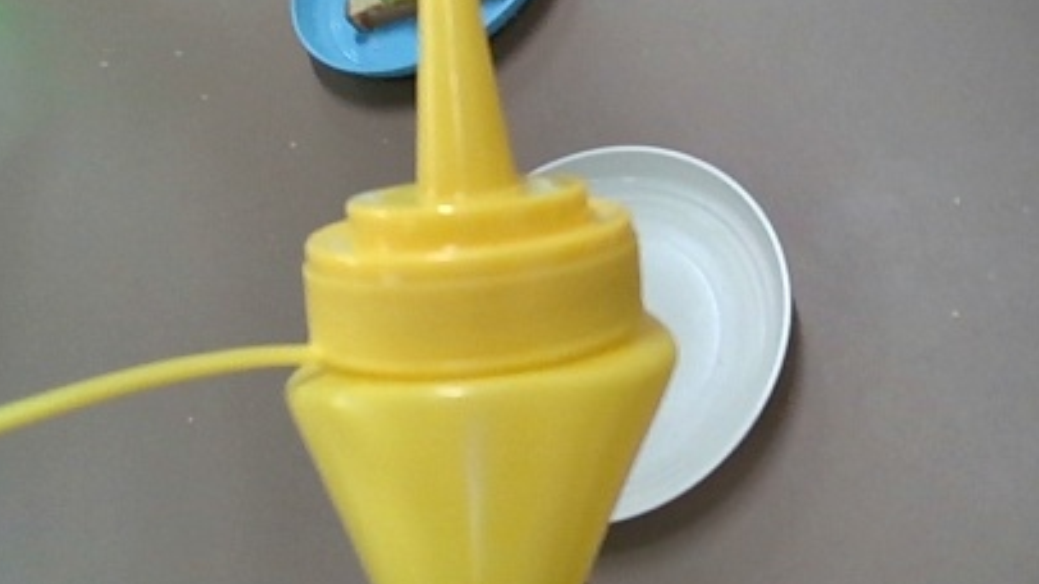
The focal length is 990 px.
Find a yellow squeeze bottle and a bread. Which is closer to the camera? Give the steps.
Yellow squeeze bottle: at (477, 390), depth ≈ 10.1 cm
Bread: at (369, 6), depth ≈ 65.0 cm
Compare the depths: 10.1 < 65.0
Answer: yellow squeeze bottle
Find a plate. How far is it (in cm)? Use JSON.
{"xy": [710, 247], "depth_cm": 49.3}
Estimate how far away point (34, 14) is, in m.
0.835
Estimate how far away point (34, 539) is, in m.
0.584
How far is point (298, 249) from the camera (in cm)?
60.9
